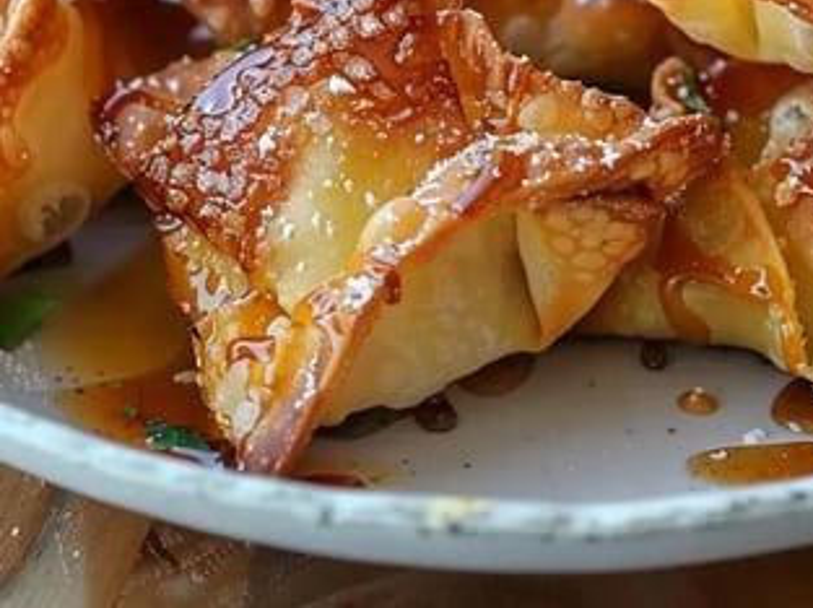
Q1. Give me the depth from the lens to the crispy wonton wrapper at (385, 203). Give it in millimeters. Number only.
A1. 334

